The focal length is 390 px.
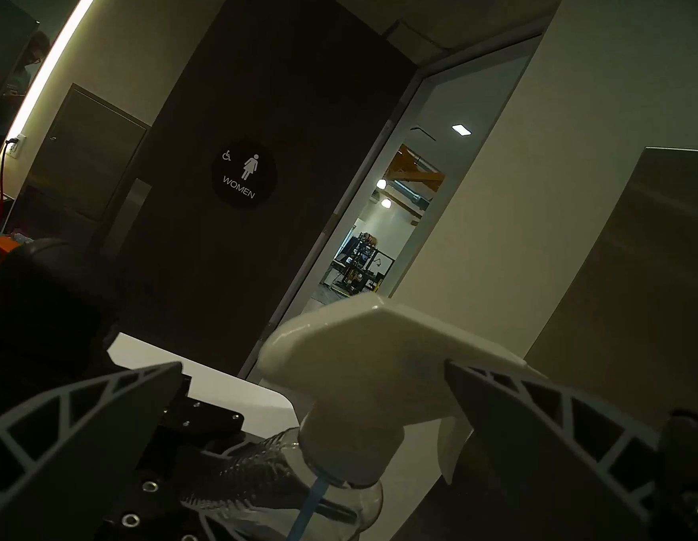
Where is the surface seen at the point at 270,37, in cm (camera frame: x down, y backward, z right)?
(-100.1, -155.6, -32.9)

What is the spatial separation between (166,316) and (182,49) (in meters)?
1.239

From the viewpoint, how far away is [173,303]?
1.734 metres

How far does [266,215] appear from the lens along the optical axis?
1.773m

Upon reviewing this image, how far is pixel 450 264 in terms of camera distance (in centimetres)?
50.2

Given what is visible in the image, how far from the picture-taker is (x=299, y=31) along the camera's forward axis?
1.591 m

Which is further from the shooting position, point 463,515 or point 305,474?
point 463,515

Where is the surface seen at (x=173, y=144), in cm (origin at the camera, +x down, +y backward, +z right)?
(-53.8, -154.9, -74.3)

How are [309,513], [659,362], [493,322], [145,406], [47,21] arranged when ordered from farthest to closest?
[47,21], [493,322], [659,362], [309,513], [145,406]

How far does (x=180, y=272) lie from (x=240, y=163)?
566mm

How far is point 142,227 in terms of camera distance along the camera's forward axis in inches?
62.97

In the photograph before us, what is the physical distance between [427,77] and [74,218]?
1.836m

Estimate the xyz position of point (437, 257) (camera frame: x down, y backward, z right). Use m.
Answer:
(-0.017, -0.532, 0.121)

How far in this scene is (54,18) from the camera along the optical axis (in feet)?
4.738

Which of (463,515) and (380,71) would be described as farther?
(380,71)

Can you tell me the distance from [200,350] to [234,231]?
2.045 feet

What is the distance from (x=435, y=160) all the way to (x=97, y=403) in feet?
13.439

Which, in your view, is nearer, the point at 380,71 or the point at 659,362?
the point at 659,362

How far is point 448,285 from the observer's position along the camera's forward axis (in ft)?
1.588

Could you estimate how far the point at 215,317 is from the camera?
1.828 metres

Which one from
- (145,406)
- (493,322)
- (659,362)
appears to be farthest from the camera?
(493,322)

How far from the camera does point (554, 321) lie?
0.276 metres

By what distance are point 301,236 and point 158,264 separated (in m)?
0.678
